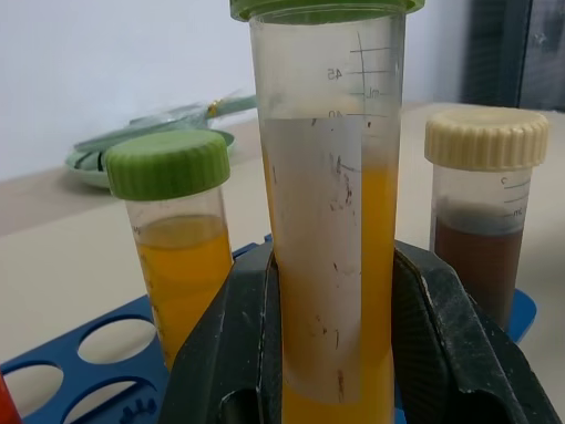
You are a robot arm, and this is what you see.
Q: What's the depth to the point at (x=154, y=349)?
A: 152 millimeters
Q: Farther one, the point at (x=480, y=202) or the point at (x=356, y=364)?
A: the point at (x=480, y=202)
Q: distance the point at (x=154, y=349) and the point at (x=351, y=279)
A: 99 millimeters
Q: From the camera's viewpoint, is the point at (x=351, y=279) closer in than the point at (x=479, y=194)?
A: yes
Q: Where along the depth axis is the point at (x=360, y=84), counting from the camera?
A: 71 millimeters
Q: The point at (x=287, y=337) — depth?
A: 88 millimeters
